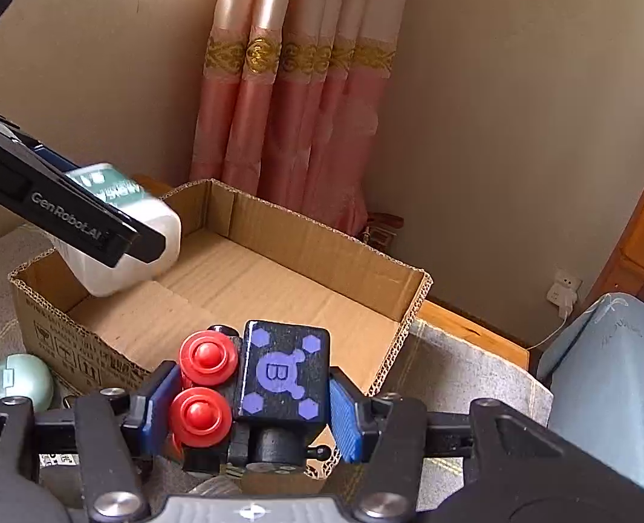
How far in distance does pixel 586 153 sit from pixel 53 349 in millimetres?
1232

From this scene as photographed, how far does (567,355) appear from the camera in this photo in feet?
3.376

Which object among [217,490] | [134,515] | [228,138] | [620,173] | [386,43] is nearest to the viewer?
[134,515]

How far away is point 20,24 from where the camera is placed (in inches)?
13.43

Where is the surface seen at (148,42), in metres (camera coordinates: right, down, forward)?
(-0.227, -0.305, 0.532)

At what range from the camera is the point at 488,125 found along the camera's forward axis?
44.07 inches

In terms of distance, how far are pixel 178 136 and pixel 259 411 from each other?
0.665 metres

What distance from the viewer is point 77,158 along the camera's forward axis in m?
0.510

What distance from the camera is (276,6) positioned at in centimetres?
53.8

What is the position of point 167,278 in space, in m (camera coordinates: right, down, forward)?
(-0.144, 0.016, 0.404)

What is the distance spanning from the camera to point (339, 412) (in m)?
0.116

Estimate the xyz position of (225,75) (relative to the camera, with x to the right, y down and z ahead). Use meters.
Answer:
(-0.131, -0.268, 0.597)

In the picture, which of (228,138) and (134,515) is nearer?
(134,515)

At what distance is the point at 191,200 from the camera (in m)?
0.451

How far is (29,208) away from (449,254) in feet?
4.193

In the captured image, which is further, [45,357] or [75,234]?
[45,357]

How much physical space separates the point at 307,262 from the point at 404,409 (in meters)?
0.371

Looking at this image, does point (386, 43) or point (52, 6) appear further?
point (386, 43)

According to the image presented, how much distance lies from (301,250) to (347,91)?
0.567 metres

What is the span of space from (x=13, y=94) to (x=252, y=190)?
40.0 cm

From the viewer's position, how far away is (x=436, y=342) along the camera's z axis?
1.476 ft

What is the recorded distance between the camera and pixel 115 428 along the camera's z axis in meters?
0.075

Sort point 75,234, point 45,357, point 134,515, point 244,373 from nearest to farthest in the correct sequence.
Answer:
point 134,515 < point 244,373 < point 75,234 < point 45,357
